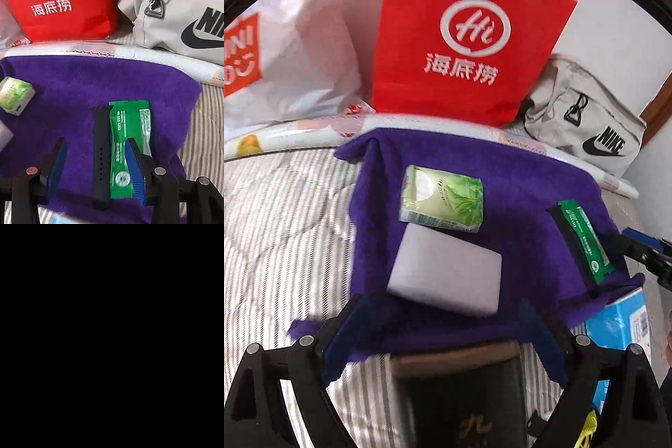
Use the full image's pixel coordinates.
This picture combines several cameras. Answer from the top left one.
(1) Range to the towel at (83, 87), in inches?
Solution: 9 inches
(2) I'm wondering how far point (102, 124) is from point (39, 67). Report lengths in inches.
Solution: 6 inches
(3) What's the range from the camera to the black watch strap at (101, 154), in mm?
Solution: 184 millimetres
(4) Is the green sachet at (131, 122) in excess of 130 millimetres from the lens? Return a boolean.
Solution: True
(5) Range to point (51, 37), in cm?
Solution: 30 centimetres
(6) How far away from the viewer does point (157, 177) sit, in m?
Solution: 0.08 metres
